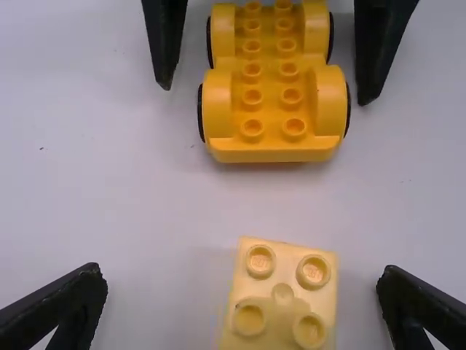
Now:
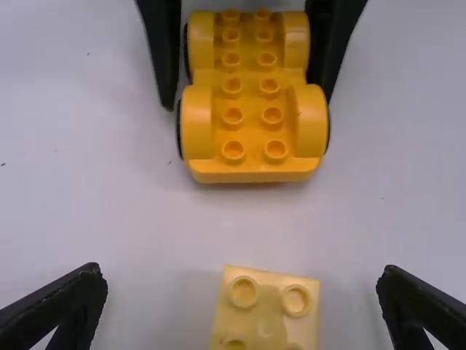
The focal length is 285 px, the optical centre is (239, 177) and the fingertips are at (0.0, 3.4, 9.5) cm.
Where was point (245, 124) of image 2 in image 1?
[264, 104]
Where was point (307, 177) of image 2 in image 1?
[327, 157]
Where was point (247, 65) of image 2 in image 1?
[267, 51]
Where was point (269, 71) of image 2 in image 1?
[288, 56]
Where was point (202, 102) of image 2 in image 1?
[222, 83]
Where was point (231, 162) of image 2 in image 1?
[249, 139]
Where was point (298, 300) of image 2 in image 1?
[316, 271]
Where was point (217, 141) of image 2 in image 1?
[236, 121]
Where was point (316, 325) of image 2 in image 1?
[335, 296]
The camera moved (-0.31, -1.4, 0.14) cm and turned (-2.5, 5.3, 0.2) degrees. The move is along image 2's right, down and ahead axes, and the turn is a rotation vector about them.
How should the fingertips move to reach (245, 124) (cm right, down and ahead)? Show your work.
Same point in image 1: (264, 104)
Lens distortion: small
With the camera's turn undone = (264, 104) rotated by (2.5, -5.3, -0.2) degrees = (237, 91)
Shift in y = 91 − 124 = -33 px
Pixels from centre = 91 − 177 = -86 px
Depth = (focal length × move down − pixels from centre × move ahead) ÷ shift = (285 × (-1.4) − (-86) × 0.14) ÷ (-33) = (-399 − (-12.04)) ÷ (-33) = -386.96 ÷ (-33) = 11.7 cm
Right of the camera = (x − centre x) × depth ÷ focal length = (245 − 239) × 11.7 ÷ 285 = 0.2 cm
Down from the camera = (y − centre y) × depth ÷ focal length = (124 − 177) × 11.7 ÷ 285 = -2.2 cm
Offset = (right, down, depth) − fingertips = (0.2, -2.2, 11.7) − (0.0, 3.4, 9.5) = (0.2, -5.6, 2.2) cm
Between the fingers? no
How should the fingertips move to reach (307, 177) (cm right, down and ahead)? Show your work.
Same point in image 1: (327, 157)
Lens distortion: small
With the camera's turn undone = (327, 157) rotated by (2.5, -5.3, -0.2) degrees = (299, 145)
Shift in y = 145 − 177 = -32 px
Pixels from centre = 145 − 177 = -32 px
Depth = (focal length × move down − pixels from centre × move ahead) ÷ shift = (285 × (-1.4) − (-32) × 0.14) ÷ (-32) = (-399 − (-4.48)) ÷ (-32) = -394.52 ÷ (-32) = 12.3 cm
Right of the camera = (x − centre x) × depth ÷ focal length = (307 − 239) × 12.3 ÷ 285 = 2.9 cm
Down from the camera = (y − centre y) × depth ÷ focal length = (177 − 177) × 12.3 ÷ 285 = 0.0 cm
Offset = (right, down, depth) − fingertips = (2.9, 0.0, 12.3) − (0.0, 3.4, 9.5) = (2.9, -3.4, 2.8) cm
Between the fingers? no
